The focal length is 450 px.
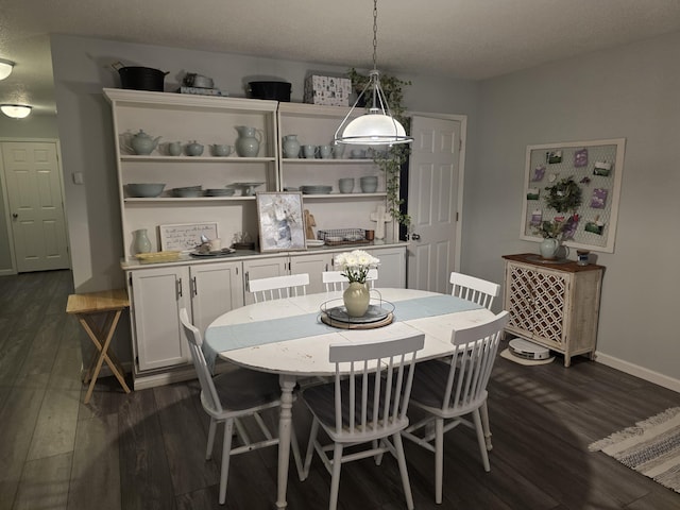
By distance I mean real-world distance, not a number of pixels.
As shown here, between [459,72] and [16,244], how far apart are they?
6.88m

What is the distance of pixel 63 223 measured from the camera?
7.28m

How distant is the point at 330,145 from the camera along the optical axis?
13.4 ft

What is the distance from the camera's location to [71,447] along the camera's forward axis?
257 cm

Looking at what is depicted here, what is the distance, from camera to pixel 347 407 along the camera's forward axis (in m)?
2.05

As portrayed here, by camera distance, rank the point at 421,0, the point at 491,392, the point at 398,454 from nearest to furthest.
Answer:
the point at 398,454 → the point at 421,0 → the point at 491,392

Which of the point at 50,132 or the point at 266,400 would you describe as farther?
the point at 50,132

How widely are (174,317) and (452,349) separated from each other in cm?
211

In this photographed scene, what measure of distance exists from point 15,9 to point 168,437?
104 inches

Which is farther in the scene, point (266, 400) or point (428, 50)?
point (428, 50)

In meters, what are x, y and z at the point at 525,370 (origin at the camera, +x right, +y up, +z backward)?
(1.45, -0.90, -3.54)

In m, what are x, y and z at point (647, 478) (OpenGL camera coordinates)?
(1.54, -1.12, -2.27)

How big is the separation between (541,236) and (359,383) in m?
2.65

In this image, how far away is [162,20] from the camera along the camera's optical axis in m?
2.85

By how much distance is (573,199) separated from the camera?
3.77 metres

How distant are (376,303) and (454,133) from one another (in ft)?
8.47

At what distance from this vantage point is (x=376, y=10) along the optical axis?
8.80ft

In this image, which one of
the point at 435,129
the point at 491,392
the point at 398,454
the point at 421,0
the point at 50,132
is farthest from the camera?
the point at 50,132

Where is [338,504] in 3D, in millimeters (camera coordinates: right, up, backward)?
(-7, -1163, -2115)

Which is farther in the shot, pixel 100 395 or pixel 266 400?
pixel 100 395

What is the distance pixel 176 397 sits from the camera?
315cm

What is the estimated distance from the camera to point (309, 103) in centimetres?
381

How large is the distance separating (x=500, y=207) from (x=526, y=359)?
62.5 inches
